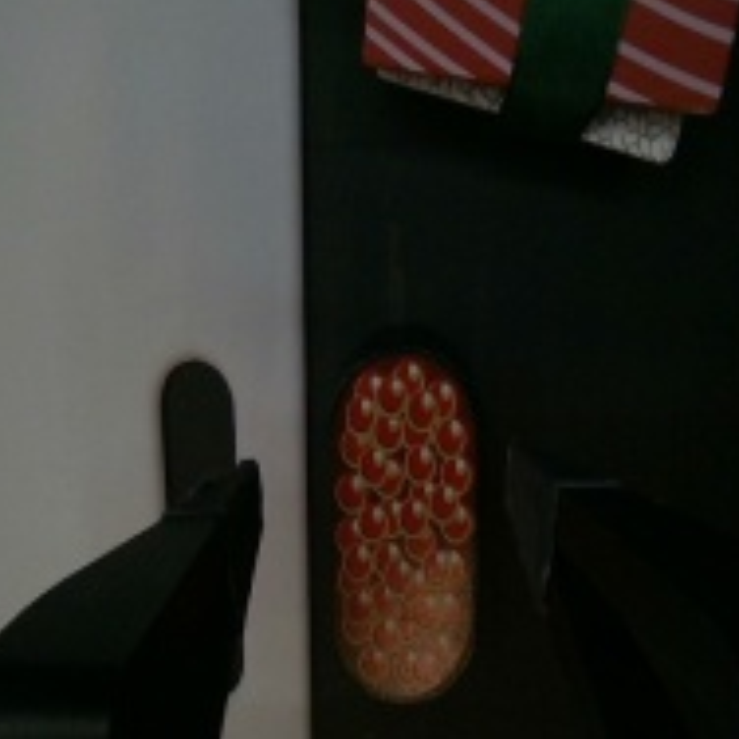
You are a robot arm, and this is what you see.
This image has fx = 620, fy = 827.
The camera is separated from the point at (383, 713) by 20.0 cm.
From the viewpoint of this photo, the point at (45, 709) is 6.9 cm away.
distance from the point at (261, 426) to the point at (53, 343) is roughly 6.9 cm
The depth at the point at (261, 426) is 19.0 cm.
